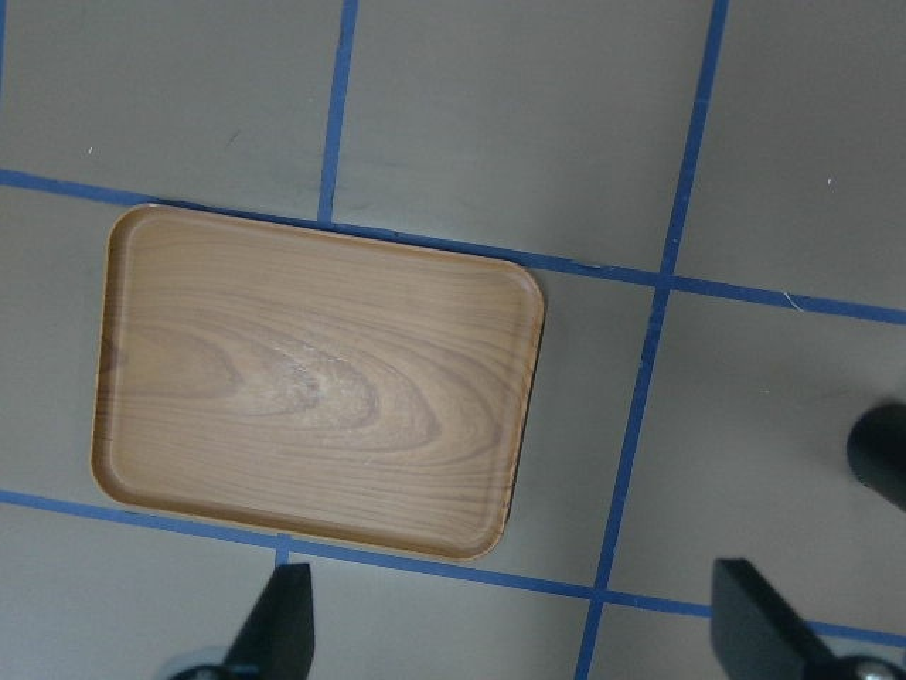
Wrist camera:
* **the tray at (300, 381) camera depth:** 18.8 in
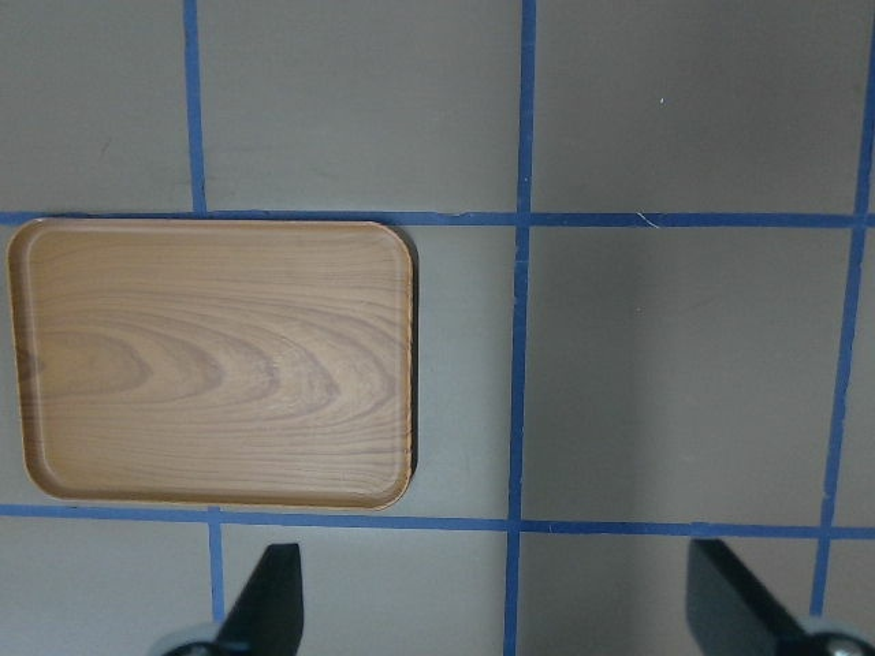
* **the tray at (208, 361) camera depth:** 19.4 in
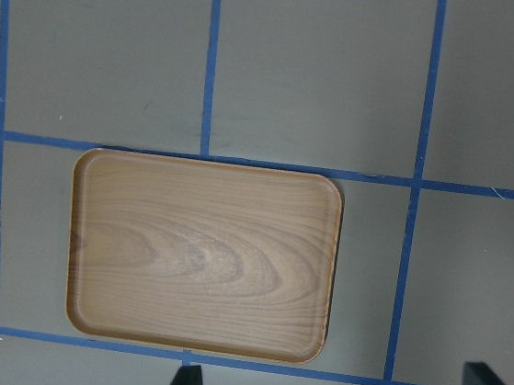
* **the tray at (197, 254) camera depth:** 19.7 in
